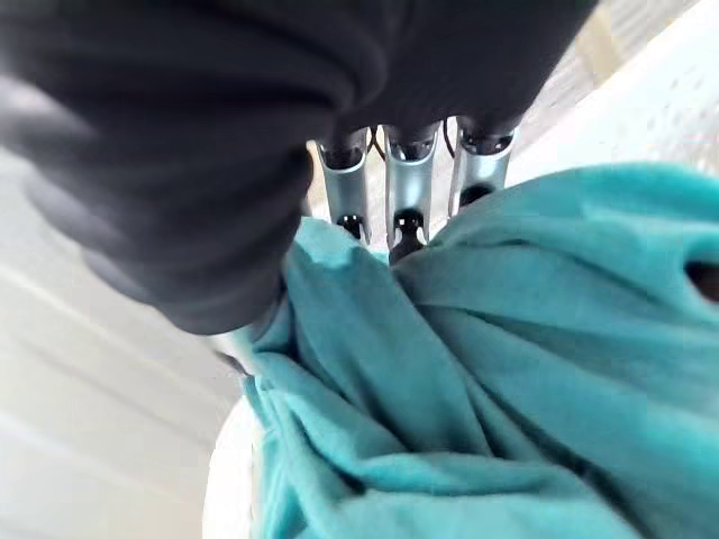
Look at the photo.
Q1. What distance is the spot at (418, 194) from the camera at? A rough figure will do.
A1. 0.13 m

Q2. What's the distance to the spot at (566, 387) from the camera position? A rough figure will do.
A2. 0.08 m

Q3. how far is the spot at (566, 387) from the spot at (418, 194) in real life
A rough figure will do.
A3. 0.08 m

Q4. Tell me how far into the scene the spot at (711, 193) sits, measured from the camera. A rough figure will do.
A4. 0.09 m

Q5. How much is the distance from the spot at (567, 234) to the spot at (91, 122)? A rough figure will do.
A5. 0.10 m

